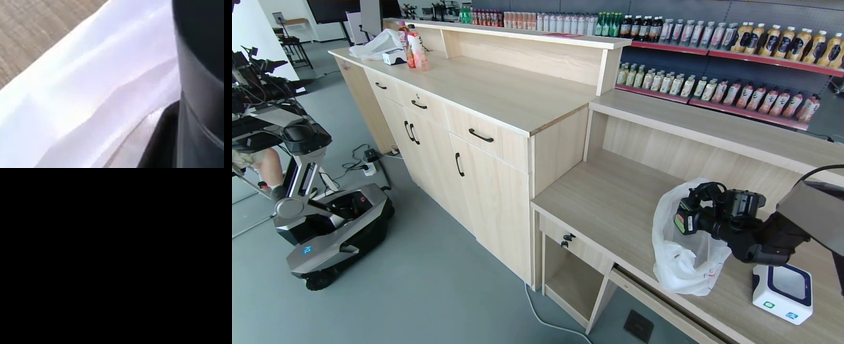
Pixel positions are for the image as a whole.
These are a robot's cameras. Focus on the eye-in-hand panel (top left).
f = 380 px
[request] Tell me whether point [61, 167] is closer to the camera than point [206, 25]. Write 1 for yes and 0 for no.
[reply] 0
[request] At what distance from the camera does point [223, 43] appear? Report lengths in m.
[reply] 0.05
[request] Checking: how far is point [201, 26] from my camera right now? Report lengths in m.
[reply] 0.05
[request] Next, the distance between point [61, 167] and point [223, 43]. Report lengths in m.
[reply] 0.12
